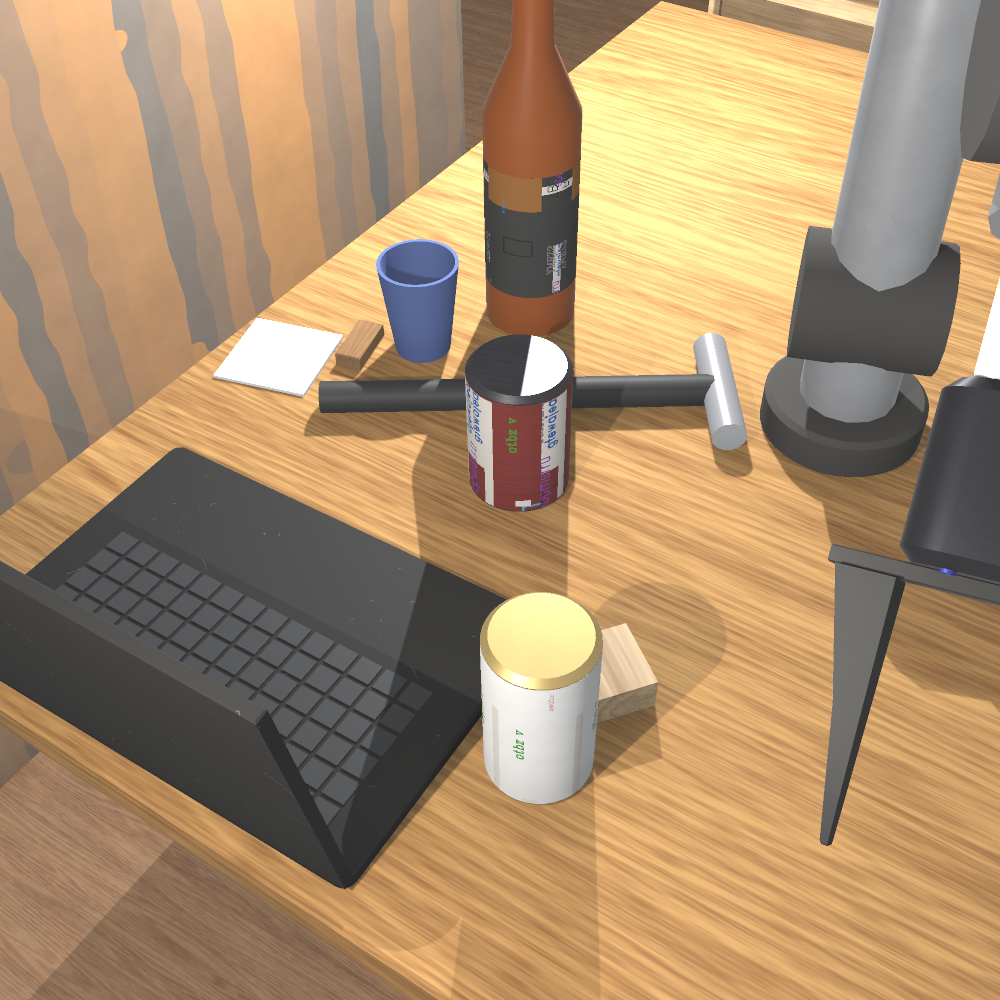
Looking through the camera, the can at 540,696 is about 63.7 cm away.
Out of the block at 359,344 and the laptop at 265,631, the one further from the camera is the block.
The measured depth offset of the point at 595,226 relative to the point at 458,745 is 40.0 cm.
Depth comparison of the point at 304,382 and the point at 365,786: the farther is the point at 304,382.
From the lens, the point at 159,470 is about 90.3 cm away.
